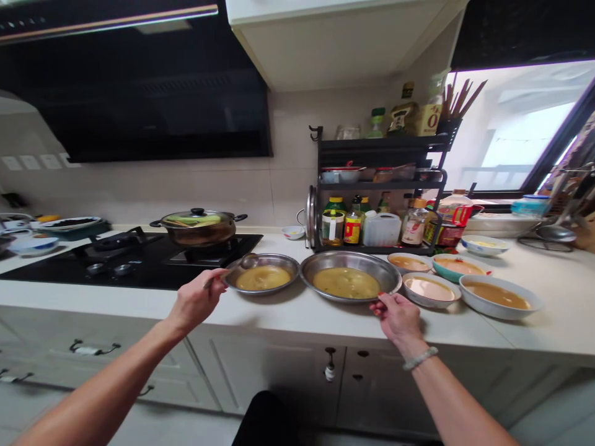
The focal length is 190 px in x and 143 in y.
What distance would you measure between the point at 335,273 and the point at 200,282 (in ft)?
1.275

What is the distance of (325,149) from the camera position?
2.098 feet

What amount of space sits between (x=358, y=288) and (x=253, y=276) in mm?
292

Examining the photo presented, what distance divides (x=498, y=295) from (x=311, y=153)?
0.801 meters

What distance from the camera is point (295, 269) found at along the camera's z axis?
0.546 metres

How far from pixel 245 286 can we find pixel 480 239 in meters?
0.863

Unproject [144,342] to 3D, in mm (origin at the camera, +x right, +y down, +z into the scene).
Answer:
(-214, 221, 261)

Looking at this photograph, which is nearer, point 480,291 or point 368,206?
point 480,291

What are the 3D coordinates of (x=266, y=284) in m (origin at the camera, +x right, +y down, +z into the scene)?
(-0.087, 0.226, 0.529)

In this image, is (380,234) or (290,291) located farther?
(380,234)

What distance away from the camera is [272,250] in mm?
798

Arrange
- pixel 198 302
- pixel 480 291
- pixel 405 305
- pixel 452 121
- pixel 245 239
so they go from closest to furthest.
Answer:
pixel 198 302 → pixel 405 305 → pixel 480 291 → pixel 452 121 → pixel 245 239

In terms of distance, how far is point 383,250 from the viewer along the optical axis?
0.683 m

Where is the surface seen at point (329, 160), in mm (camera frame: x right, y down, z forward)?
(109, -285, 656)

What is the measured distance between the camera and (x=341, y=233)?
748 millimetres

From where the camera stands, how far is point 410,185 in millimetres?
669

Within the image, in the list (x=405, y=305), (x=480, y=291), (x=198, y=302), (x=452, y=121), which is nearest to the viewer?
(x=198, y=302)

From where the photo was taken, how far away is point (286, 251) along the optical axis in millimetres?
792

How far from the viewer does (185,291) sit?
0.943 feet

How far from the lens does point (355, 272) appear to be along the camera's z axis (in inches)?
22.78

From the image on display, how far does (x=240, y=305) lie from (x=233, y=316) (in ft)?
0.113

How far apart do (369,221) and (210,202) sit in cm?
91.4

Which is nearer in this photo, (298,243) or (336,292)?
(336,292)
